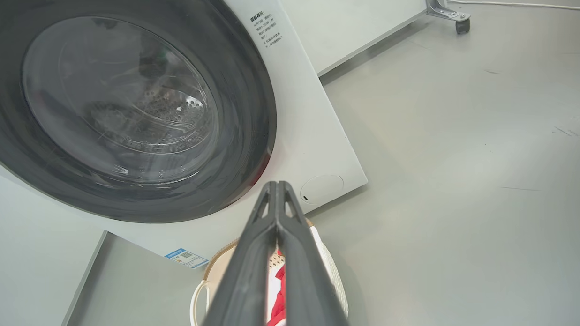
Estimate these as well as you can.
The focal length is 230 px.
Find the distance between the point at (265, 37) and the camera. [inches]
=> 14.3 inches
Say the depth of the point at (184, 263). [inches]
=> 25.9 inches
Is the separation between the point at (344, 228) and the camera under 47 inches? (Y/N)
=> Y
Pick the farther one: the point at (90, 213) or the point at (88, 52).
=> the point at (90, 213)
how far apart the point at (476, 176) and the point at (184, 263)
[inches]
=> 30.9 inches
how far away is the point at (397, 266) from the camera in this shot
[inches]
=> 17.7 inches
